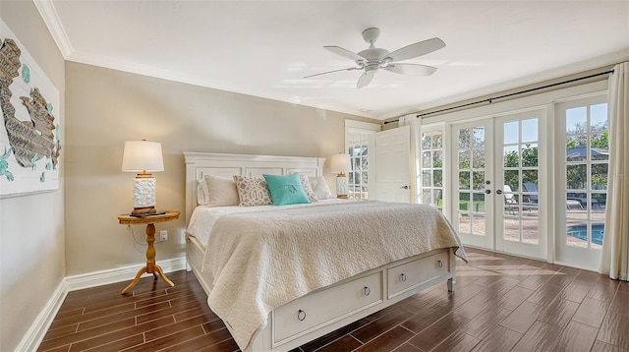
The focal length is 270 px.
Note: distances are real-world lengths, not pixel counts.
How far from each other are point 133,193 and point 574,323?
393cm

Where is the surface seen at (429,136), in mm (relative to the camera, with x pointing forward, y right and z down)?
(4543, 1978, -682)

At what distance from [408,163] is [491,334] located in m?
2.93

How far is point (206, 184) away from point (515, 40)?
3.38 metres

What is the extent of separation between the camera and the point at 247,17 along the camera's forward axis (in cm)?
204

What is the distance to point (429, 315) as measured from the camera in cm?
207

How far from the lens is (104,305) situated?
2248 mm

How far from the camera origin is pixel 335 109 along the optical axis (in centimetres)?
462

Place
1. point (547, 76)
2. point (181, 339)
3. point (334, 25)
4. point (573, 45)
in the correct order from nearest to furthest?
point (181, 339), point (334, 25), point (573, 45), point (547, 76)

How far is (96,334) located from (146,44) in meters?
2.38

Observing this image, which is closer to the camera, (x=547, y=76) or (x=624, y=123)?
(x=624, y=123)

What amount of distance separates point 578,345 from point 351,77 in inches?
119

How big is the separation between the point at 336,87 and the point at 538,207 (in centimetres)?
304

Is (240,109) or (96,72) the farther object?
(240,109)

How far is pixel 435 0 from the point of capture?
1.86 m

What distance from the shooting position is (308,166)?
4105mm

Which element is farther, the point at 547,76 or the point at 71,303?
the point at 547,76

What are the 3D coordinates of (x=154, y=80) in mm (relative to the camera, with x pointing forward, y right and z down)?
(3008, -1811, -1087)

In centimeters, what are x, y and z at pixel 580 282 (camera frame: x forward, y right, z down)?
(263, 263, 106)

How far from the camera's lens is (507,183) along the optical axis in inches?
144

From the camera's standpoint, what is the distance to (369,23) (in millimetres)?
2109

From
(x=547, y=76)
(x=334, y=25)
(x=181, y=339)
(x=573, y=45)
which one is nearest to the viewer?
(x=181, y=339)

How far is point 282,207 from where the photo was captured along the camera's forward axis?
98.6 inches
